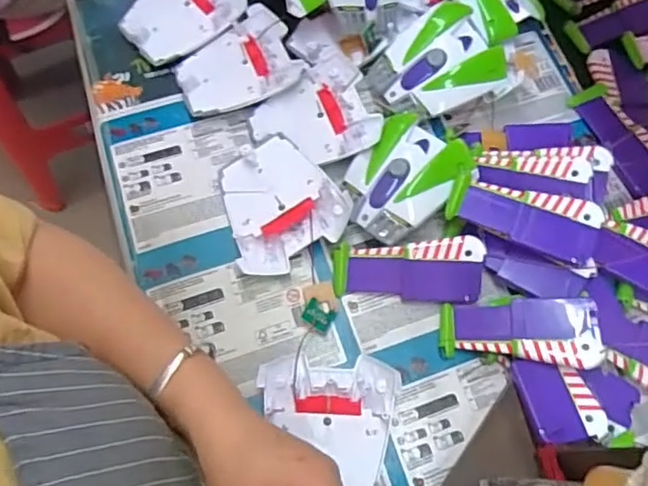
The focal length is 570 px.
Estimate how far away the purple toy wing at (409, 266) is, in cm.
47.5
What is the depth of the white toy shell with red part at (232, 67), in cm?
53.2
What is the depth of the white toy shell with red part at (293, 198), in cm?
48.5
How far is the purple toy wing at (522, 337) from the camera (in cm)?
45.0
